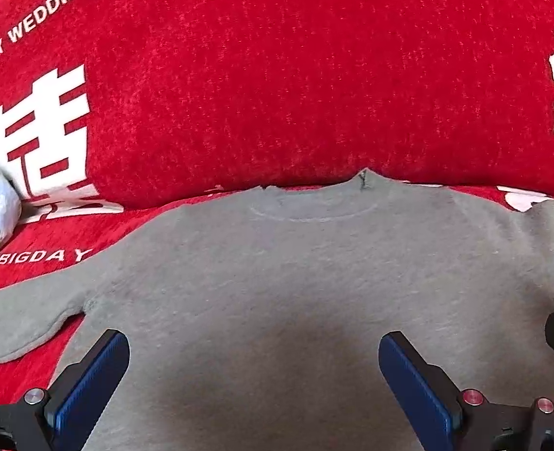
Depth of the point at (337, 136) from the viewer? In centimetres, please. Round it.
Maybe 32 cm.
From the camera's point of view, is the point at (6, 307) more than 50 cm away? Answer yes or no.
No
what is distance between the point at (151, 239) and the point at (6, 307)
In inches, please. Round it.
About 9 in apart.
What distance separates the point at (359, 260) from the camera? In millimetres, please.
Around 248 mm.
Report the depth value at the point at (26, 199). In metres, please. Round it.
About 0.43 m.
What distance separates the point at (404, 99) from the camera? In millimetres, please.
Roughly 285 mm from the viewpoint.
